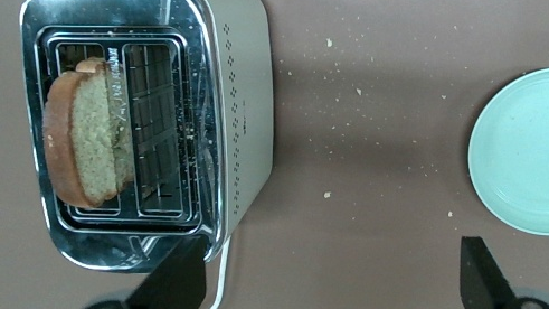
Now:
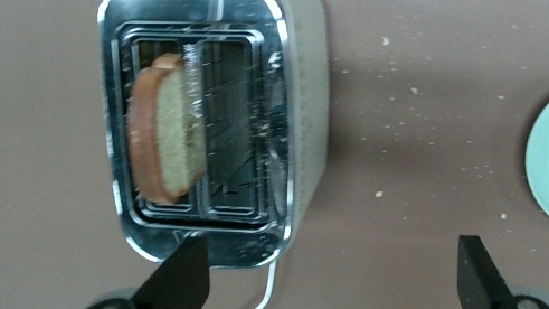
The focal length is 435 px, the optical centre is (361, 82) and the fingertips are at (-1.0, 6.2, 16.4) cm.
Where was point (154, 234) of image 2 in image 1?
[84, 239]
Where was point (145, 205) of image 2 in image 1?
[74, 210]
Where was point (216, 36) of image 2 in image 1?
[140, 39]
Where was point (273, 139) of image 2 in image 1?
[201, 141]
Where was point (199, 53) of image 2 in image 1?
[124, 56]
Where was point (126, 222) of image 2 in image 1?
[55, 228]
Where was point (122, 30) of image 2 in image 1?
[44, 34]
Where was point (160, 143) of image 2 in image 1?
[79, 147]
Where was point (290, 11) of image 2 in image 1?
[213, 14]
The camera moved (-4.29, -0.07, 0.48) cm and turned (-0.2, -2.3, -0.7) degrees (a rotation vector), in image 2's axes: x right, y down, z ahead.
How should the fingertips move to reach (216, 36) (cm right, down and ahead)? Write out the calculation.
Same point in image 1: (140, 39)
Lens distortion: small
With the camera's turn undone = (140, 39) rotated by (0.2, 2.3, 0.7) degrees = (162, 36)
Parallax in x = 162 - 216 = -54 px
Pixels from centre = 162 - 361 = -199 px
Depth = (focal length * move right - pixels from centre * move ahead) / parallax = (435 * (-4.29) - (-199) * 0.48) / (-54) = (-1866.15 - (-95.52)) / (-54) = -1770.63 / (-54) = 32.8 cm
Right of the camera = (x - centre x) * depth / focal length = (216 - 361) * 32.8 / 435 = -10.9 cm
Down from the camera = (y - centre y) * depth / focal length = (36 - 82) * 32.8 / 435 = -3.5 cm
Offset = (right, down, depth) - fingertips = (-10.9, -3.5, 32.8) - (-1.0, 6.2, 16.4) = (-9.9, -9.7, 16.4) cm
Would closing now pinch that exact spot? no
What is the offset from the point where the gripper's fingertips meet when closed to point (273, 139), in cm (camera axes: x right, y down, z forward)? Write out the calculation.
Same point in image 1: (201, 141)
Lens distortion: small
With the camera's turn undone = (201, 141) rotated by (0.2, 2.3, 0.7) degrees = (220, 137)
Parallax in x = 220 - 273 = -53 px
Pixels from centre = 220 - 361 = -141 px
Depth = (focal length * move right - pixels from centre * move ahead) / parallax = (435 * (-4.29) - (-141) * 0.48) / (-53) = (-1866.15 - (-67.68)) / (-53) = -1798.47 / (-53) = 33.9 cm
Right of the camera = (x - centre x) * depth / focal length = (273 - 361) * 33.9 / 435 = -6.9 cm
Down from the camera = (y - centre y) * depth / focal length = (139 - 82) * 33.9 / 435 = 4.4 cm
Offset = (right, down, depth) - fingertips = (-6.9, 4.4, 33.9) - (-1.0, 6.2, 16.4) = (-5.9, -1.8, 17.5) cm
Would closing now pinch that exact spot? no
